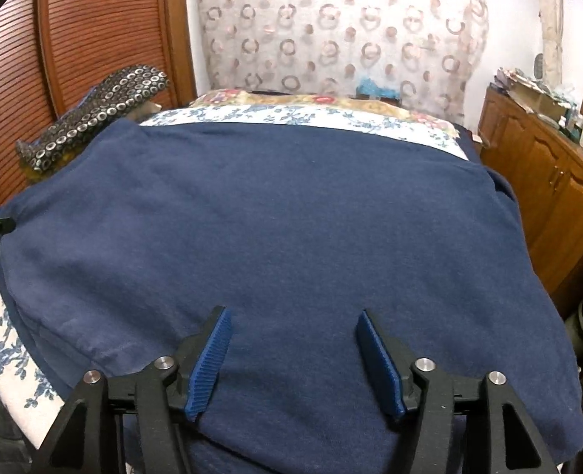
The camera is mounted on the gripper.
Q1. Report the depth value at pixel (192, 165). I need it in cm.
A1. Roughly 22 centimetres.

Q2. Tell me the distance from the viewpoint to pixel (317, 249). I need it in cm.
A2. Around 14 centimetres.

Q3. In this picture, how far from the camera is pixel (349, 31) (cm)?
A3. About 143 centimetres.

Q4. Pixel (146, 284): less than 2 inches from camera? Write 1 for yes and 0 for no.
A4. 0

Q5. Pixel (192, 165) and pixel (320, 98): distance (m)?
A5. I'd say 1.27 metres.

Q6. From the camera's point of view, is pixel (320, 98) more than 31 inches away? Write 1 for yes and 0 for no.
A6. 1

